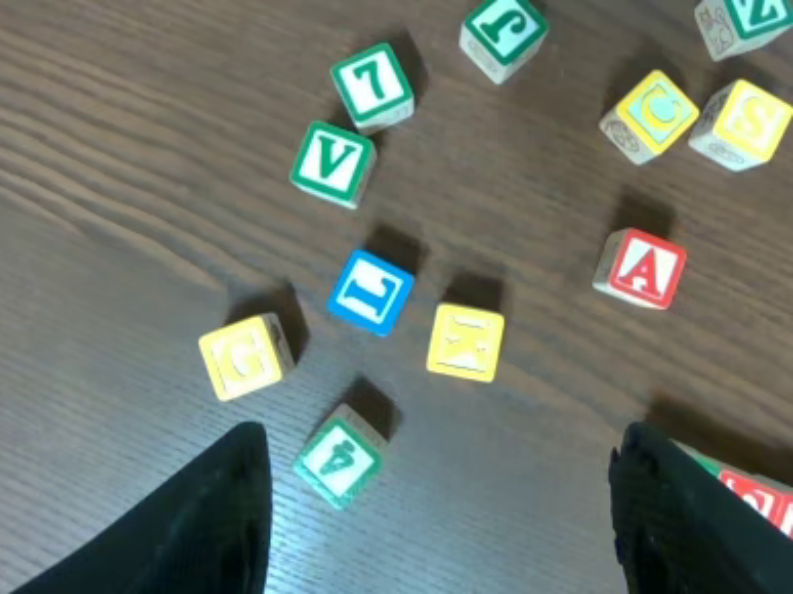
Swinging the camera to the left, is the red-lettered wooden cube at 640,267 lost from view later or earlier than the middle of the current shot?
earlier

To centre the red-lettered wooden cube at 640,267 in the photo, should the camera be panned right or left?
right

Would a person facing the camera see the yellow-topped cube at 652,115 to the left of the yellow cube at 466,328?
yes

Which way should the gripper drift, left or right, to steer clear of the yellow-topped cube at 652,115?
left

